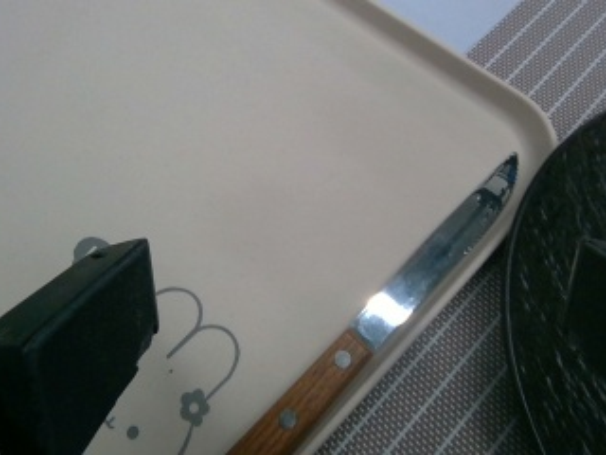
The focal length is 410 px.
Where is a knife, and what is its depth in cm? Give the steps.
Location: (277, 435)
Edge pixels: (369, 299), (398, 326)
Apparent size = √((398 − 369)² + (326 − 299)²) = 40 px
True size ≈ 1.4 cm
Distance = focal length × true size / apparent size = 410 × 1.4 / 40 = 14.3 cm
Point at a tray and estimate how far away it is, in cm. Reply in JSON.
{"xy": [271, 135], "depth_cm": 19.1}
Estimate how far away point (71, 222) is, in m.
0.180
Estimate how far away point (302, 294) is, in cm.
16.3
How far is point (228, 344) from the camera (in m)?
0.158
